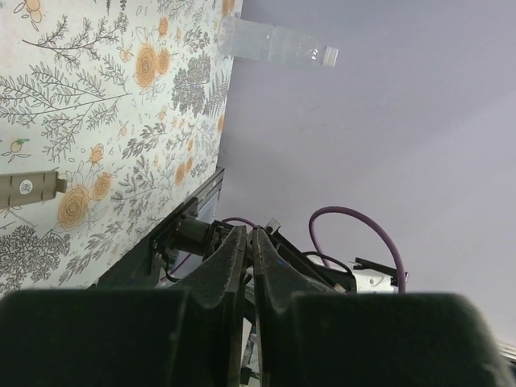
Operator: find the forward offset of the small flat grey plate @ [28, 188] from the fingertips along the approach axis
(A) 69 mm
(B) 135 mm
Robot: A
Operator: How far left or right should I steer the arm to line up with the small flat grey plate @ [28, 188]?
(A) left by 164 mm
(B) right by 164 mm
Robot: A
